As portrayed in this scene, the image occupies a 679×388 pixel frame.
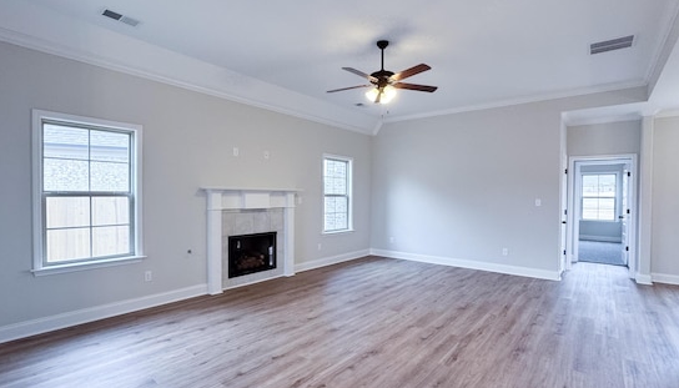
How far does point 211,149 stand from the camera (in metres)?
4.83

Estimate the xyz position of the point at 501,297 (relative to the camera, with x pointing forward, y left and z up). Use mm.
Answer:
(4812, -2150, -1388)

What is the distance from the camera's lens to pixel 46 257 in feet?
11.1

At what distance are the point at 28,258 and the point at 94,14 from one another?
2.37 metres

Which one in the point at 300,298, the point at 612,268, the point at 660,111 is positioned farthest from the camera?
the point at 612,268

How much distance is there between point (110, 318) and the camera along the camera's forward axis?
3.71m

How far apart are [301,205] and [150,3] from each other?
12.5ft

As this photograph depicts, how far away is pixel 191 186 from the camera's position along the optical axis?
15.1 feet

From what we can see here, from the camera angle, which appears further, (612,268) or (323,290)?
(612,268)

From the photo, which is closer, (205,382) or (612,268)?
(205,382)

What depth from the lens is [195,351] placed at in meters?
3.00

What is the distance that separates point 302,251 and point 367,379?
3.80 metres

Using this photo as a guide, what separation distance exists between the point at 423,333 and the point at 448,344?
0.97ft

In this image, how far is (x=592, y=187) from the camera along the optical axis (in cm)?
1061

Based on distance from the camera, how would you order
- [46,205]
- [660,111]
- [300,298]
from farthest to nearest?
[660,111] > [300,298] > [46,205]

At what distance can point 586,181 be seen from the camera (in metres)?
10.7

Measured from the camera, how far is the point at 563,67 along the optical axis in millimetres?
4643

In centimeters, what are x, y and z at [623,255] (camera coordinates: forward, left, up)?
(723, -559, -122)

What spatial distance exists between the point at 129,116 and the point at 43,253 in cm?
166

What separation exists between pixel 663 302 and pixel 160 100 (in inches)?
268

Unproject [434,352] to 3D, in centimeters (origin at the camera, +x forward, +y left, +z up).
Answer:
(311, -83, -139)

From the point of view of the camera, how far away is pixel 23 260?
3208mm

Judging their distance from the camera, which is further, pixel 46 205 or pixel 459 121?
pixel 459 121
